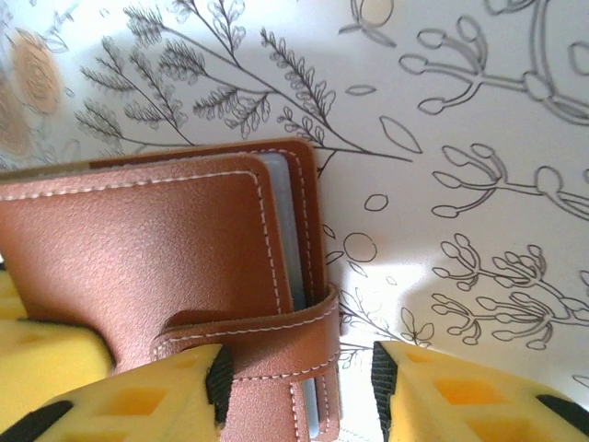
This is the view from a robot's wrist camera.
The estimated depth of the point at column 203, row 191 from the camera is 7.5 cm.
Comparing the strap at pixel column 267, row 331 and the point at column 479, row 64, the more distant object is the strap at pixel column 267, row 331.
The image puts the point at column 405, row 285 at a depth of 9.2 cm.
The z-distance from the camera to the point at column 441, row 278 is 8.7 cm.
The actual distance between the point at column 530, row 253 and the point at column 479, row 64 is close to 4.0 cm.
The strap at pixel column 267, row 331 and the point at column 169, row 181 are 4.2 cm apart.
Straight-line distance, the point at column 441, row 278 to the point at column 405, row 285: 0.9 cm.
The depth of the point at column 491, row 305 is 8.3 cm.
